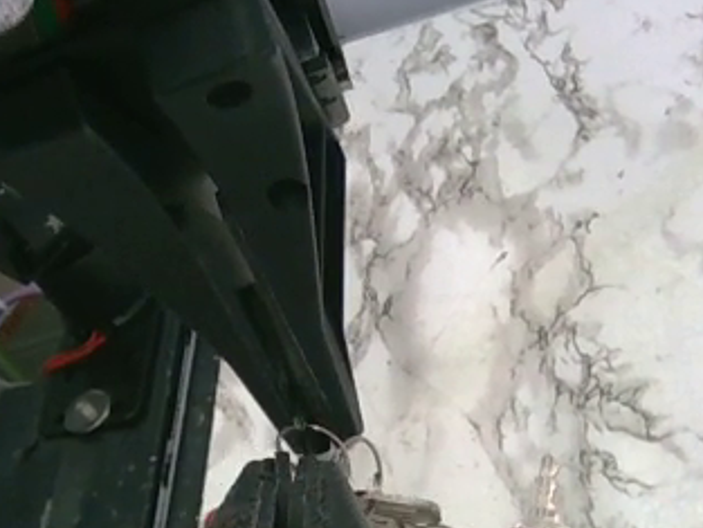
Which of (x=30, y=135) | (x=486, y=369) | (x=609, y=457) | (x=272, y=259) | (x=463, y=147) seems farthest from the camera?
(x=463, y=147)

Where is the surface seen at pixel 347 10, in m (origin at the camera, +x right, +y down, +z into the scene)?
(-0.004, -0.204, 0.743)

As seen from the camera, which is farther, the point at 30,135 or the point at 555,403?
the point at 555,403

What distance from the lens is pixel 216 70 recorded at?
0.15 meters

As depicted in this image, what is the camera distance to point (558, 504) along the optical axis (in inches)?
14.80

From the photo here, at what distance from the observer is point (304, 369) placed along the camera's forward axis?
20.7 centimetres

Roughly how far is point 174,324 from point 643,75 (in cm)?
32.5

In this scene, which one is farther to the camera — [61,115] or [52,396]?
[52,396]

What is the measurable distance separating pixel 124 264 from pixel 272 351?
0.04m

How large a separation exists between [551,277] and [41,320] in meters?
0.34

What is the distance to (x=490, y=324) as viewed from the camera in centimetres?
45.8

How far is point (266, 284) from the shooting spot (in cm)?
19.1

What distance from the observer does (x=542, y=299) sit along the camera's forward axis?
45.8cm

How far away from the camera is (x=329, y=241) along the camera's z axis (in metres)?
0.23

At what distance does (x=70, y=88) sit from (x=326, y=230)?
0.10 metres

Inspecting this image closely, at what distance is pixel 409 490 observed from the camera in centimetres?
40.6

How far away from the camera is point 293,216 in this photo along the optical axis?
7.18 inches

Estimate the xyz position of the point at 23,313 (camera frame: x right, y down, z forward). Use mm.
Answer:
(-227, 34, 604)

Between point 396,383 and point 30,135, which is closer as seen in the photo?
point 30,135

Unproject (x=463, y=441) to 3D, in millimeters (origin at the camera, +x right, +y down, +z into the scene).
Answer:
(53, 85, 415)

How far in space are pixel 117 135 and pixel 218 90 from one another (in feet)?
0.07

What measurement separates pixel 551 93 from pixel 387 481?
0.938ft

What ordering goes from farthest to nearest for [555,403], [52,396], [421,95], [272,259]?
[421,95] → [52,396] → [555,403] → [272,259]
